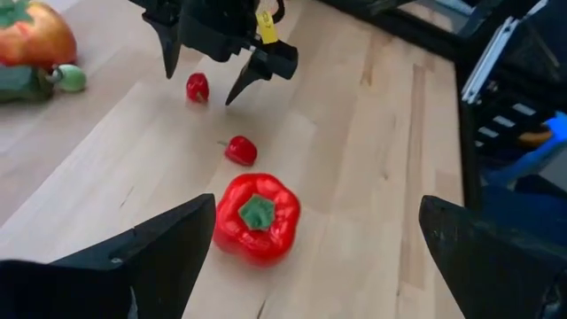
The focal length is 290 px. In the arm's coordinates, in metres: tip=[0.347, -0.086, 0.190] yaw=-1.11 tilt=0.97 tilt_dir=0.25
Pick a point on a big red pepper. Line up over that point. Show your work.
Big red pepper: at (257, 217)
Where the gripper would land: (237, 295)
Offset right in the picture ≈ 0.000 m
Offset up in the picture ≈ 0.046 m
Picture right, in the arm's axes = (cos(yaw), sin(yaw)) = (cos(-1.11), sin(-1.11)) = (0.445, -0.896)
Picture up, in the arm's axes = (-sin(yaw), cos(yaw)) = (0.896, 0.445)
Move = offset right × picture right + offset up × picture up = 0.000 × (0.445, -0.896) + 0.046 × (0.896, 0.445) = (0.041, 0.020) m
Target = tip + move = (0.347, -0.086) + (0.041, 0.020) = (0.388, -0.066) m
Distance to move = √(0.041² + 0.020²) = 0.046 m
Lined up before the move (within 0.02 m)? 0.046 ≥ 0.02, so no
